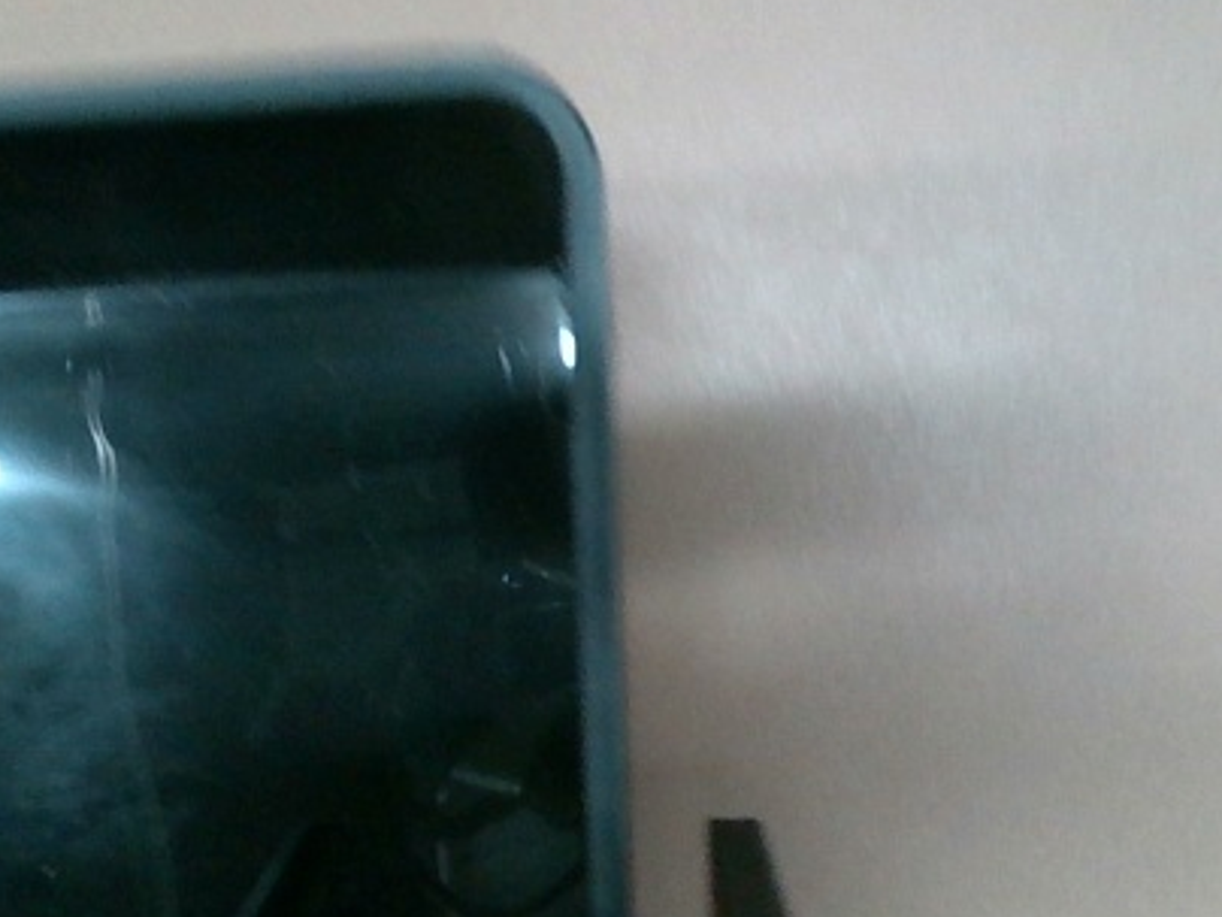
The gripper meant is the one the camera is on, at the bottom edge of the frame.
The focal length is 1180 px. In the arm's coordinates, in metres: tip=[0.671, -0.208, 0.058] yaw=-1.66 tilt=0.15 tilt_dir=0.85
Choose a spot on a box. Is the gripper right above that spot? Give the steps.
Box: at (597, 479)
Going straight down, the gripper lands at: (577, 774)
Error right in the image ≈ 0.014 m
Error up in the image ≈ 0.056 m
Image right, in the arm's axes = (cos(yaw), sin(yaw)) = (cos(-1.66), sin(-1.66)) = (-0.089, -0.996)
Image up, in the arm's axes = (-sin(yaw), cos(yaw)) = (0.996, -0.089)
Move = error right * image right + error up * image up = 0.014 * (-0.089, -0.996) + 0.056 * (0.996, -0.089) = (0.055, -0.019) m
New position = tip + move = (0.671, -0.208) + (0.055, -0.019) = (0.726, -0.227) m
Length of the move = sqrt(0.055^2 + (-0.019)^2) = 0.058 m
Lined up (within 0.02 m)? 0.058 >= 0.02, so no
